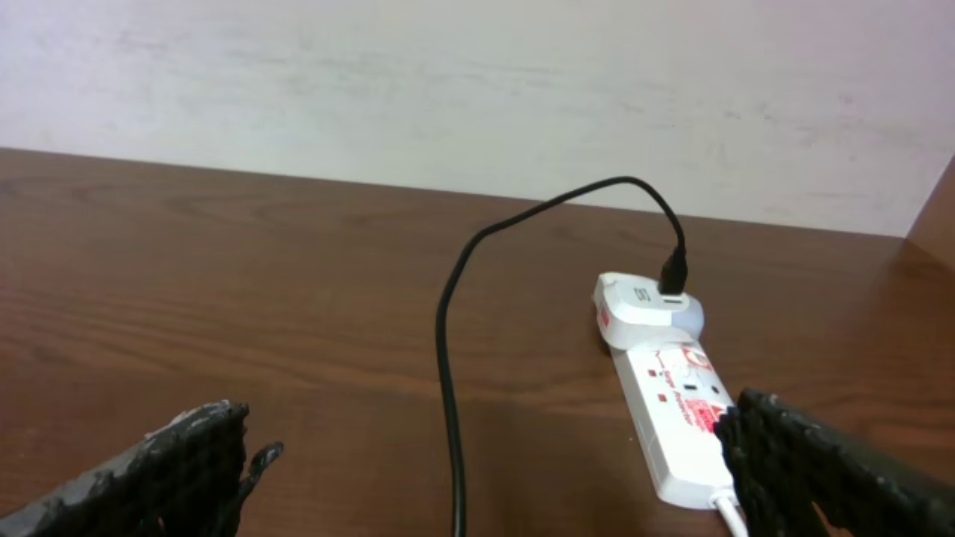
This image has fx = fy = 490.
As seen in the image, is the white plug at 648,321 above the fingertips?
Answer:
Yes.
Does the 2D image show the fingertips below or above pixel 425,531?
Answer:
Above.
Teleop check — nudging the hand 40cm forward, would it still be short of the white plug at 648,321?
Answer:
No.
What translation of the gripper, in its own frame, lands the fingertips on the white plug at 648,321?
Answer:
0.121m to the right, then 0.105m down, then 0.221m forward.
